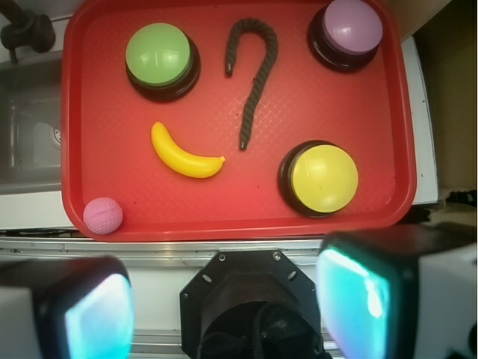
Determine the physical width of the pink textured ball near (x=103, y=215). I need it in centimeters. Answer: approximately 4.1 cm
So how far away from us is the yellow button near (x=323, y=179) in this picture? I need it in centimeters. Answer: approximately 26.1 cm
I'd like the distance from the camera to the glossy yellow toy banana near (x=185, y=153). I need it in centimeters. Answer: approximately 28.7 cm
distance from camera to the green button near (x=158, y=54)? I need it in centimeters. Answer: approximately 26.6 cm
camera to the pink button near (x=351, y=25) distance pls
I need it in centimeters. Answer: approximately 27.6 cm
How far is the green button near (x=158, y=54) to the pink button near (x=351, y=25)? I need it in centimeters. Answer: approximately 22.8 cm
